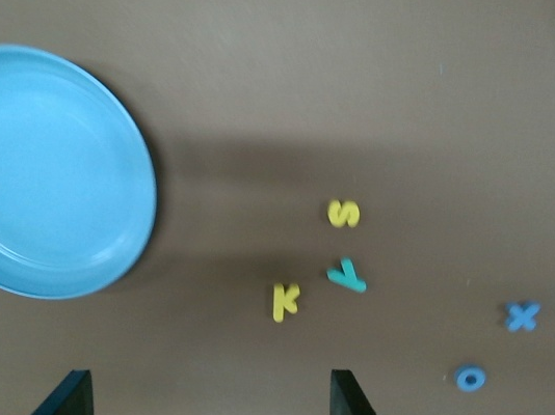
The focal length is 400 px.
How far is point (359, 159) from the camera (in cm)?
31.7
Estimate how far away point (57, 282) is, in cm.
34.4
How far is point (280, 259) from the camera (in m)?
0.346
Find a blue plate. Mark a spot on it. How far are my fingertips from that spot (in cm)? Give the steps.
Where the fingertips would meet: pixel (212, 378), depth ≈ 16.4 cm
Blue plate: pixel (30, 172), depth ≈ 32.5 cm
Forward = object depth − fingertip depth = 32.5 − 16.4 = 16.1 cm
Right of the fingertips ≈ -15.8 cm
Down from the fingertips ≈ -10.6 cm
Total distance = √(forward² + right² + down²) = √(16.1² + (-15.8)² + (-10.6)²) = 24.9 cm
